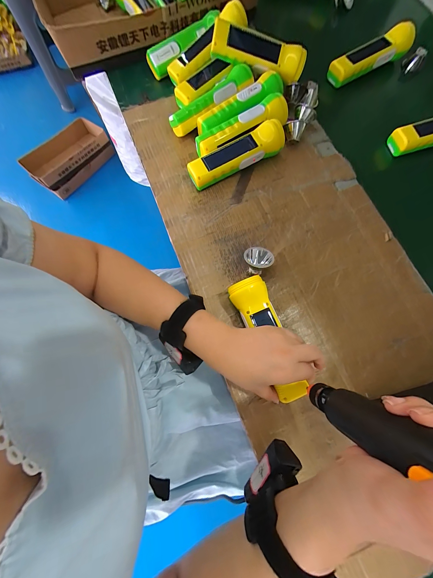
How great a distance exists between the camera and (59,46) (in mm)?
412

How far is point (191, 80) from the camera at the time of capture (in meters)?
0.42

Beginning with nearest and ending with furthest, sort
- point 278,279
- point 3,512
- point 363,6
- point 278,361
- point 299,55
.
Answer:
point 3,512, point 278,361, point 278,279, point 299,55, point 363,6

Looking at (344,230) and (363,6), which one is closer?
(344,230)

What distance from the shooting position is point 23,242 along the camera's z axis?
200 mm

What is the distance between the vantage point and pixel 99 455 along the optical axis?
6.27 inches

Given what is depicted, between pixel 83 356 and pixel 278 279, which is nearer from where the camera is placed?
pixel 83 356

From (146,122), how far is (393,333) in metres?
0.56

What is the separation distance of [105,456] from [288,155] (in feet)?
1.60

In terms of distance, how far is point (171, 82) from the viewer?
17.77 inches

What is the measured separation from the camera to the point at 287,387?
11.07 inches

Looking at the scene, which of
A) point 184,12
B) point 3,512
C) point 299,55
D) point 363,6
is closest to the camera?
point 3,512

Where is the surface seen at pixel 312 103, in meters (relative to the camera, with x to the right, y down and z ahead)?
(0.188, -0.362, 0.442)

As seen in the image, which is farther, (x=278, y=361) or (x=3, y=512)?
(x=278, y=361)

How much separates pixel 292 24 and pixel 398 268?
0.70 m

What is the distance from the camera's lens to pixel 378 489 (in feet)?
0.40

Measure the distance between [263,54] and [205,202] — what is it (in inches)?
11.41

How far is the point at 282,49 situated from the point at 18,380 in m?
0.59

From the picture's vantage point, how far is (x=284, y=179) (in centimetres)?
40.0

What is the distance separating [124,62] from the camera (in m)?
0.47

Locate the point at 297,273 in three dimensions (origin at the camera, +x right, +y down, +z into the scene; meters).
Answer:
(0.127, -0.025, 0.354)

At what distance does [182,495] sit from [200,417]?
0.377 ft

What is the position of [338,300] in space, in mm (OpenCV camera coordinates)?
(183, 18, 341)
